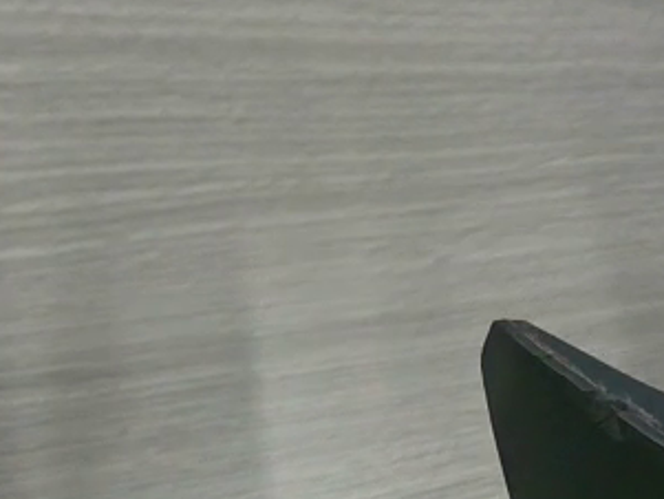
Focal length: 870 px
what is distance of the surface at (x=398, y=383) to the camera
Tell me briefly.
Answer:
Roughly 258 mm from the viewpoint.
what is distance of the surface at (x=530, y=431) to the camera
Tell me briefly.
Answer:
Roughly 133 mm from the viewpoint.
what is distance of the surface at (x=318, y=7) to the camera
Tell me briefly.
Answer:
Roughly 274 mm from the viewpoint.
what is distance of the surface at (x=212, y=310) to the camera
Tell me briefly.
Answer:
Roughly 237 mm from the viewpoint.
what is distance of the surface at (x=437, y=51) to the camera
Tell me briefly.
Answer:
Roughly 292 mm from the viewpoint.
what is distance of the surface at (x=157, y=464) to the camera
Tell me briefly.
Answer:
Roughly 220 mm from the viewpoint.
What distance separates the surface at (x=398, y=383) from the surface at (x=157, y=464)? Tell me briefly.
Answer:
roughly 76 mm
